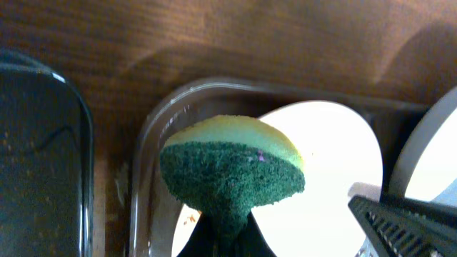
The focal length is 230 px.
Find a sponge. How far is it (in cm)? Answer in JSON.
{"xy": [232, 160], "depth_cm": 7.7}
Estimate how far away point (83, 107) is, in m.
0.117
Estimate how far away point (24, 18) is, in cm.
10.1
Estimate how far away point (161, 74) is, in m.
0.130
